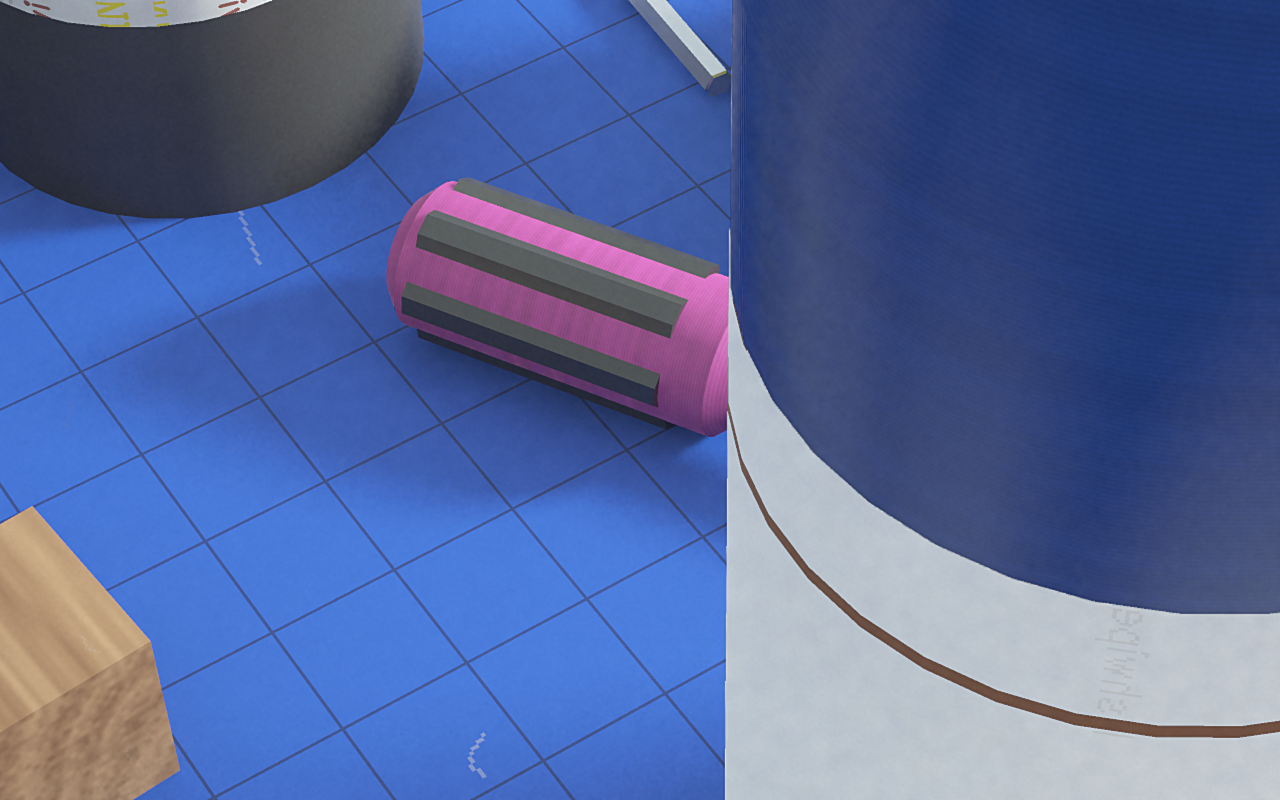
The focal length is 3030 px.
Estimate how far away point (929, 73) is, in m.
0.209
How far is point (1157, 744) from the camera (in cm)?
24.6
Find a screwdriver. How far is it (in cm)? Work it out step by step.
Location: (566, 303)
Opposite edges: (543, 383), (599, 223)
Span in the image = sqrt((599 - 543)**2 + (383 - 223)**2) = 170 px
True span ~ 2.5 cm
Depth = focal length * true span / span in the image = 3030 * 2.5 / 170 = 44.6 cm
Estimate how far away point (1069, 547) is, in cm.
23.0
